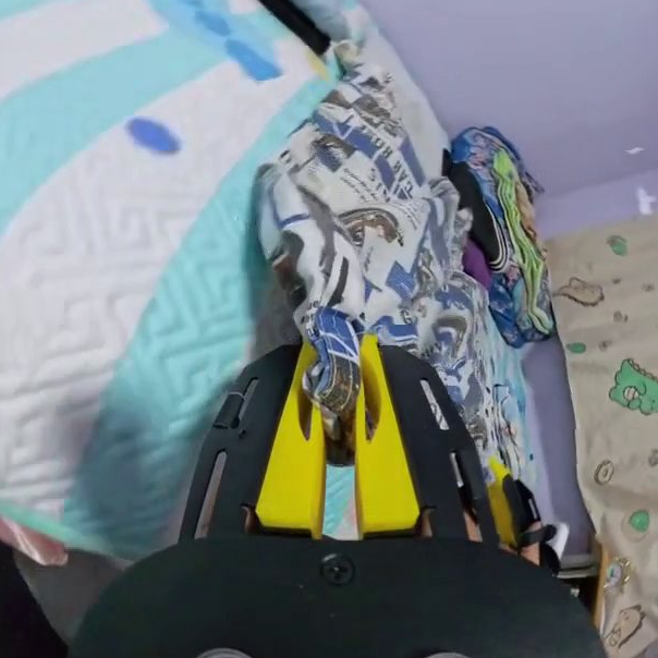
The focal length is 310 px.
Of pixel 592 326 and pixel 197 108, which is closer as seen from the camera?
pixel 197 108

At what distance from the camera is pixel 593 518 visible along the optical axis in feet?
2.44

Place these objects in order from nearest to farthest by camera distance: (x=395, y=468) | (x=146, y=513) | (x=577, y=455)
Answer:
(x=395, y=468) < (x=146, y=513) < (x=577, y=455)

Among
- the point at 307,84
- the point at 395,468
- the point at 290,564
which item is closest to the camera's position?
the point at 290,564

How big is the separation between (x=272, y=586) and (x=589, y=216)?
1993 mm

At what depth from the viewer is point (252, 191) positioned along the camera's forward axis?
233 millimetres

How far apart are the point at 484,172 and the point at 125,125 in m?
1.41

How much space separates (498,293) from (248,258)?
1065mm

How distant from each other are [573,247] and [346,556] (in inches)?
69.98

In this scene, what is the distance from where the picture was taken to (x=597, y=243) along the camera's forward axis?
3.776 ft

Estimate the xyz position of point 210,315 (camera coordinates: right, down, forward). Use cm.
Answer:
(-7.5, -0.9, 18.8)

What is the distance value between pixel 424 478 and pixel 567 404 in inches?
56.86

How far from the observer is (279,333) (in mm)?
226

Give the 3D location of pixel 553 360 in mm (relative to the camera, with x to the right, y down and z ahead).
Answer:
(1041, 140, 1190)

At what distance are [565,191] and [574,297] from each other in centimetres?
81.9

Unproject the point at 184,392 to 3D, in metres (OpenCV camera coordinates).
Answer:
(-0.084, 0.037, 0.167)

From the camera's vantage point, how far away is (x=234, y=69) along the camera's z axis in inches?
10.00

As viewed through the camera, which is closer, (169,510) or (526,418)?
(169,510)

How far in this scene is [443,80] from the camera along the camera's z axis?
1.10m

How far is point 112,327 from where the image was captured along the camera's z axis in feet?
0.45

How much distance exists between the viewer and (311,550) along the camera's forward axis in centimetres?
4.9

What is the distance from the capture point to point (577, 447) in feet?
2.96

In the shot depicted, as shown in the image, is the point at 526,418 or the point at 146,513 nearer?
the point at 146,513
